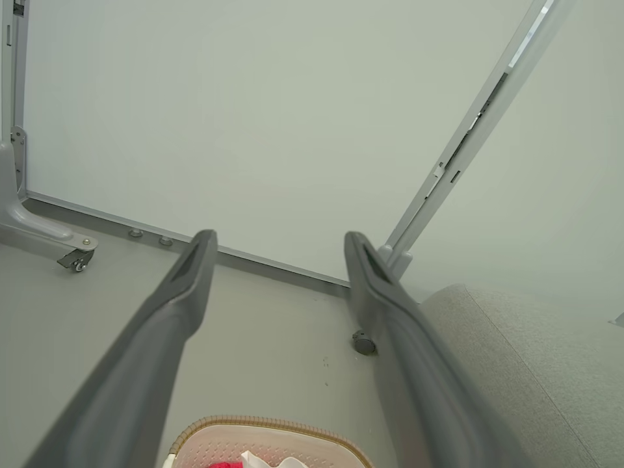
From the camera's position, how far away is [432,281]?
3.365 feet

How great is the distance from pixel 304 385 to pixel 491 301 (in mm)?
412

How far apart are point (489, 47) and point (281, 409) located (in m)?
0.866

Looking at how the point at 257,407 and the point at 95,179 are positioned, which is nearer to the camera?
the point at 257,407

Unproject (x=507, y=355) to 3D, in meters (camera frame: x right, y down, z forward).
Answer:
(0.309, 0.193, 0.546)

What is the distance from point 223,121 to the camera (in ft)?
2.259

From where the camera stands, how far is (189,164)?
72.4cm

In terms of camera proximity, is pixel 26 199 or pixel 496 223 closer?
pixel 26 199

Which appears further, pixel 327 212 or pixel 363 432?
pixel 327 212

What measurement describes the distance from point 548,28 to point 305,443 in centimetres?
93.0

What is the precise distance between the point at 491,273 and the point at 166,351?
1133 mm

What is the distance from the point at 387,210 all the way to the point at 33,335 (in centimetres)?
82.8

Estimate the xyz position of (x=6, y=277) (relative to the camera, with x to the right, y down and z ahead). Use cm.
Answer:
(-63.4, 9.2, 57.8)

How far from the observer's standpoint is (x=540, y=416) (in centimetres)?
46.5

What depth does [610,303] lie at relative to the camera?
1.192m

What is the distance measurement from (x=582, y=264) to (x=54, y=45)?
152.0 cm

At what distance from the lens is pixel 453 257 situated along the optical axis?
0.986m

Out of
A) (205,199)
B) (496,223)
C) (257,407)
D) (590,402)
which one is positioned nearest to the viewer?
(590,402)

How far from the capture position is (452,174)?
849 mm

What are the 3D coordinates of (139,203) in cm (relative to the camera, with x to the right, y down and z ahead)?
(-43.4, -7.6, 75.7)

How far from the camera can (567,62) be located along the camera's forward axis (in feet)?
2.432

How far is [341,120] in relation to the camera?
2.402 ft

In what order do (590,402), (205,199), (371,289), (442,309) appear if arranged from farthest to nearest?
1. (205,199)
2. (442,309)
3. (590,402)
4. (371,289)
